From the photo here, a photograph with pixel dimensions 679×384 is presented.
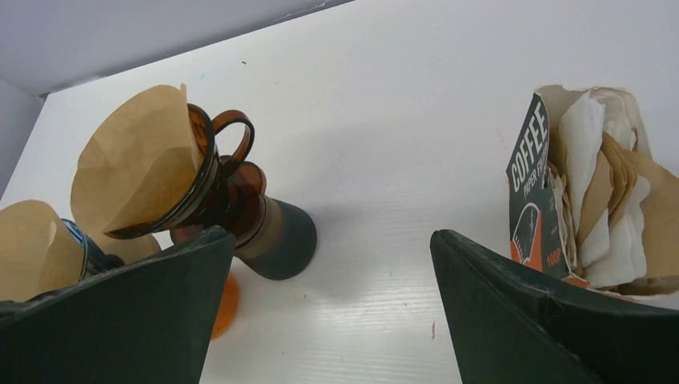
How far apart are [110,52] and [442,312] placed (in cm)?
75.1

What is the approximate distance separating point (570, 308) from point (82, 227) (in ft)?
0.833

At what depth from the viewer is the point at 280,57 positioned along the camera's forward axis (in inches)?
21.74

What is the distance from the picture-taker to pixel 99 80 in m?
0.717

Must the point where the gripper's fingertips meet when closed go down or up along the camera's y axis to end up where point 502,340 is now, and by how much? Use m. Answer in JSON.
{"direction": "down", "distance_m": 0.020}

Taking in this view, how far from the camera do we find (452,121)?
0.405 metres

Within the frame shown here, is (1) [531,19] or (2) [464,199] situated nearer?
(2) [464,199]

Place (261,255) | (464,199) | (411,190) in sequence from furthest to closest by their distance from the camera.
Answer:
(411,190) → (464,199) → (261,255)

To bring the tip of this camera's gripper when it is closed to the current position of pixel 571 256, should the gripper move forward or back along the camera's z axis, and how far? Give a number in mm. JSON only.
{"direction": "forward", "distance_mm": 46}

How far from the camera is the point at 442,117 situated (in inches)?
16.21

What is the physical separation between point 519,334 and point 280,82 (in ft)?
1.665

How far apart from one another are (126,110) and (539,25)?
45.7 cm

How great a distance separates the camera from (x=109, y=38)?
639mm

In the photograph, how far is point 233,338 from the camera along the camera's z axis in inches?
15.32

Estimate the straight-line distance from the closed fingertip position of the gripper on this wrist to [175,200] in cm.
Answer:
11.6

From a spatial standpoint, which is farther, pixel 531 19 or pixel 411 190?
pixel 531 19

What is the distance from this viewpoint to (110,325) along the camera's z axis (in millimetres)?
69

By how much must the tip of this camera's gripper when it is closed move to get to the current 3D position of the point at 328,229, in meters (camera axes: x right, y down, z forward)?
(-0.007, 0.027, 0.254)

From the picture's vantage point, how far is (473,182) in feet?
1.207

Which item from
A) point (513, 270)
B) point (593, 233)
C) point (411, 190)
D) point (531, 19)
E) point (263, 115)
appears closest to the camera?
point (513, 270)

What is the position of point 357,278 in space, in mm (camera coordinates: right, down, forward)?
(22, 94, 369)

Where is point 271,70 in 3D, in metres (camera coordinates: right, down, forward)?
(-0.104, -0.190, 0.548)

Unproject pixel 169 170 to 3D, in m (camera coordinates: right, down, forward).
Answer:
(-0.099, -0.012, 0.203)

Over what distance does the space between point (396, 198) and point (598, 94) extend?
208 mm

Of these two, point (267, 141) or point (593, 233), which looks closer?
point (593, 233)

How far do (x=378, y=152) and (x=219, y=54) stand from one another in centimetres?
37.4

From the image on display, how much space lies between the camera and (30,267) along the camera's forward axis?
21.8 centimetres
